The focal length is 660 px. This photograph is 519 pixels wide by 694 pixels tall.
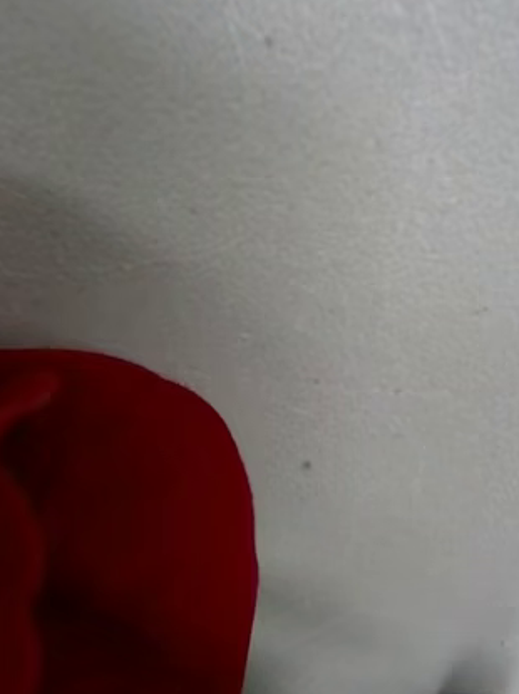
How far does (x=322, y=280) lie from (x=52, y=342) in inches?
1.12

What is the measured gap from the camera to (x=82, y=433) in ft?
0.279

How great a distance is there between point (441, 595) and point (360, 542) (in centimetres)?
1.5

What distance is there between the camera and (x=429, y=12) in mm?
49

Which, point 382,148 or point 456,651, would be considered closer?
point 382,148

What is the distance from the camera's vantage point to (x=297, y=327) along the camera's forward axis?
0.062m

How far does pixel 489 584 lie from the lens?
0.082 meters

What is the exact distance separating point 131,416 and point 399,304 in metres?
0.041

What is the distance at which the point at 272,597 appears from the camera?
0.082 metres

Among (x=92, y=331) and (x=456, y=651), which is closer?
(x=92, y=331)

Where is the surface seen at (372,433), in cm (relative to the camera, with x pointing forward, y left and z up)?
(6.9, -1.2, -0.9)

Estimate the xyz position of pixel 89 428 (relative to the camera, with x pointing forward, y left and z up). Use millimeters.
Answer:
(85, 22, -11)

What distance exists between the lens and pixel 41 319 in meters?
0.061

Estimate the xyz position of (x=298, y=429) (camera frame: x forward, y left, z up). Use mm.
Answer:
(68, -4, -9)

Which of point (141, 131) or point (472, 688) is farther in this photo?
point (472, 688)

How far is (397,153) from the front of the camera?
54mm

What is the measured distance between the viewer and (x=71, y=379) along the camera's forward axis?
84 millimetres

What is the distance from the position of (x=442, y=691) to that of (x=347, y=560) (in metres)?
0.034

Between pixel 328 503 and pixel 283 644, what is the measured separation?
27mm

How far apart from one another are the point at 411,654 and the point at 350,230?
6.4cm

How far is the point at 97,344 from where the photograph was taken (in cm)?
6.3
